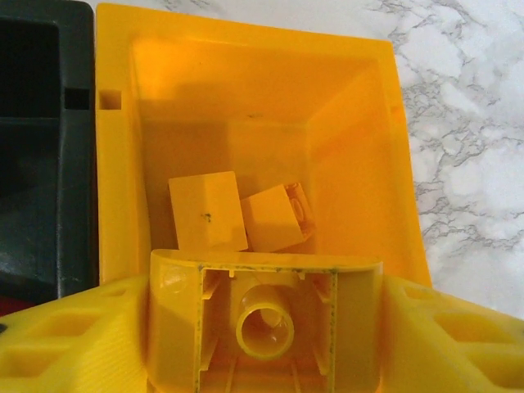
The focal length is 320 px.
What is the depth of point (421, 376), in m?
0.067
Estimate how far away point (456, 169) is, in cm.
24.3
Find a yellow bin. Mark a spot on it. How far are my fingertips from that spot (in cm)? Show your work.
Where the fingertips would meet: at (264, 295), depth ≈ 9.5 cm
Yellow bin: at (201, 96), depth ≈ 15.6 cm
Forward = object depth - fingertip depth = 15.6 - 9.5 = 6.1 cm
Right of the fingertips ≈ -3.0 cm
Down from the fingertips ≈ -7.8 cm
Distance = √(forward² + right² + down²) = √(6.1² + (-3.0)² + (-7.8)²) = 10.3 cm
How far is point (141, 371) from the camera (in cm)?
8.3
